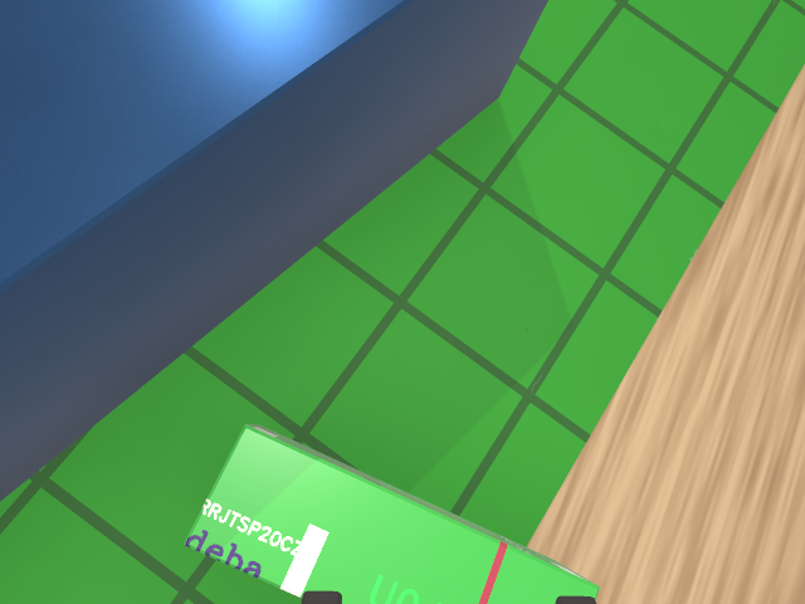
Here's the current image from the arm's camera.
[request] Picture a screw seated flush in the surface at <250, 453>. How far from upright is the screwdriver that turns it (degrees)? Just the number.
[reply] 0
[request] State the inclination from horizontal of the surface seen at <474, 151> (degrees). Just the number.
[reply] 0
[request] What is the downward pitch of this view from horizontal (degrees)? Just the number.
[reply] 75
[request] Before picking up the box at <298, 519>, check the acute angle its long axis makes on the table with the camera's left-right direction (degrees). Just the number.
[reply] 24
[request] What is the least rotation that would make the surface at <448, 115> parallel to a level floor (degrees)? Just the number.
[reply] 90
